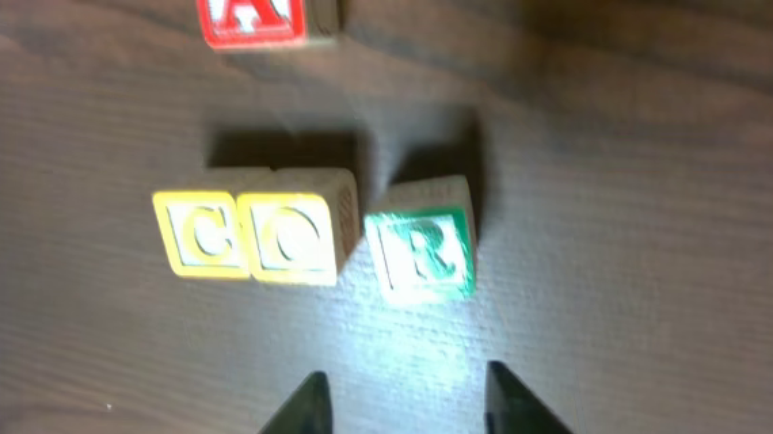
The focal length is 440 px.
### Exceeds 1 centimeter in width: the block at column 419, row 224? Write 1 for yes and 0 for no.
1

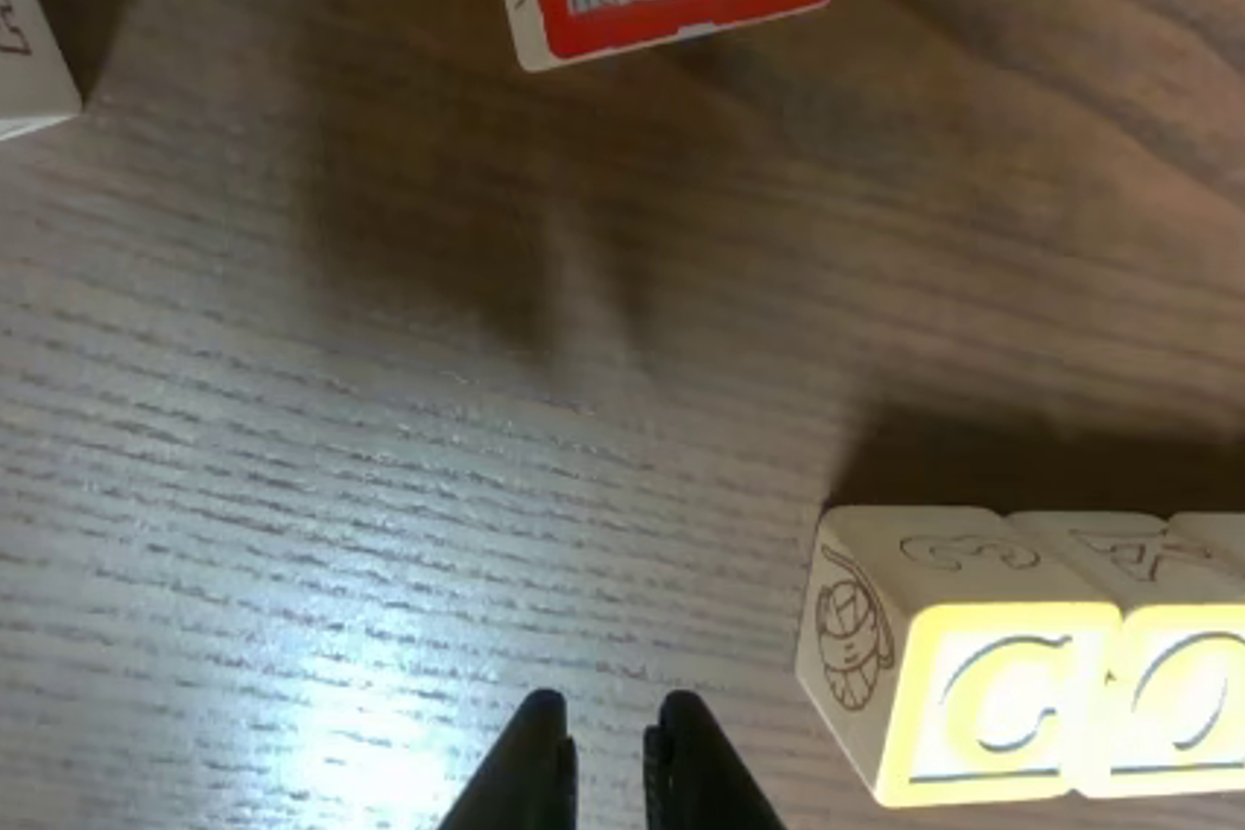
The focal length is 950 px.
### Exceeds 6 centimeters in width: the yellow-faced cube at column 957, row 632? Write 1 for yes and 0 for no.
0

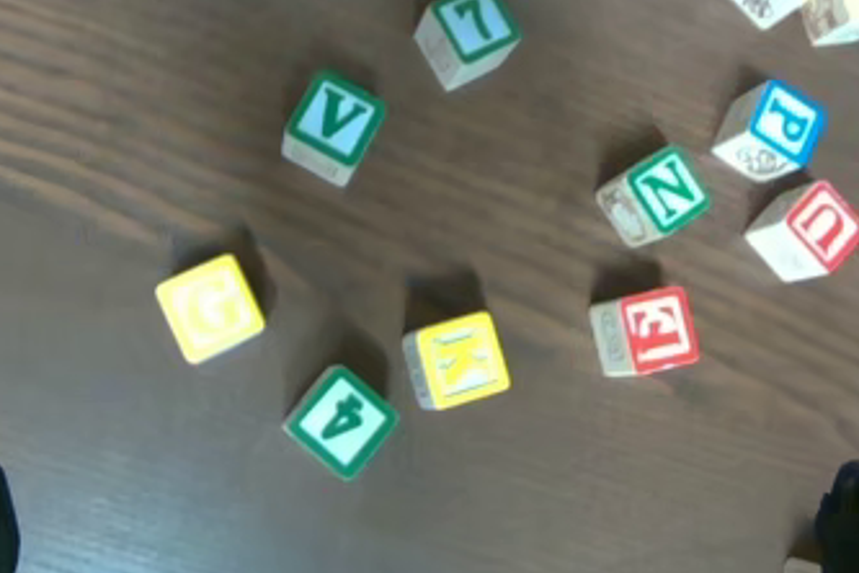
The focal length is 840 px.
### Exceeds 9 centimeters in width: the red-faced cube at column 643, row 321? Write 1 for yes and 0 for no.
0

